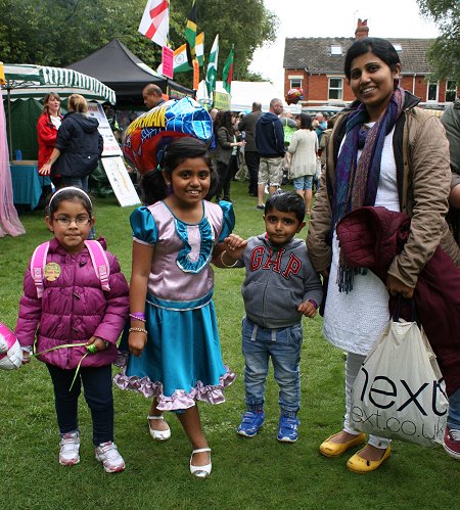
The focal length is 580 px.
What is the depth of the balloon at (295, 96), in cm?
1037.1
